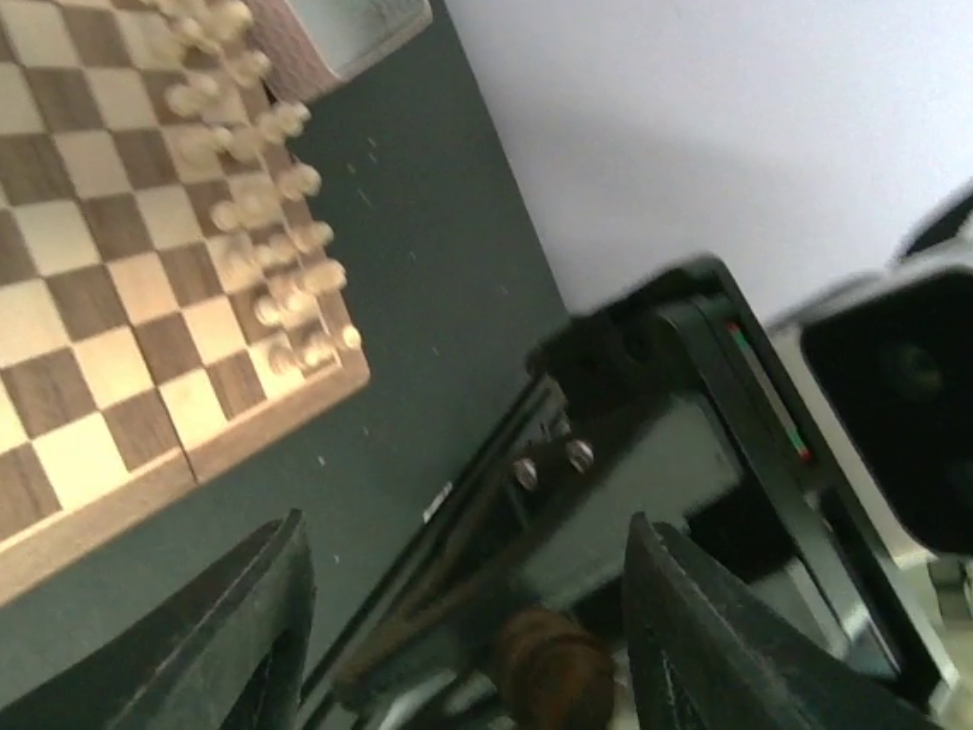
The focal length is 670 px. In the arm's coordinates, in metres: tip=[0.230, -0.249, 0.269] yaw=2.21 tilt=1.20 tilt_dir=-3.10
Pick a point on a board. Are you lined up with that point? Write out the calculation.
Board: at (96, 353)
Spot straight below the gripper: (470, 555)
Offset right in the picture ≈ 0.045 m (measured in the arm's xy plane; from this camera angle, the point appears left of the landing spot)
Offset up in the picture ≈ 0.100 m
Picture right, in the arm's axes = (cos(yaw), sin(yaw)) = (cos(2.21), sin(2.21)) = (-0.597, 0.803)
Picture up, in the arm's axes = (-sin(yaw), cos(yaw)) = (-0.803, -0.597)
Move = offset right * picture right + offset up * picture up = 0.045 * (-0.597, 0.803) + 0.100 * (-0.803, -0.597) = (-0.107, -0.024) m
Goal = tip + move = (0.230, -0.249) + (-0.107, -0.024) = (0.123, -0.273) m
Distance to move = sqrt((-0.107)^2 + (-0.024)^2) = 0.110 m
Lined up (within 0.02 m)? 0.110 >= 0.02, so no
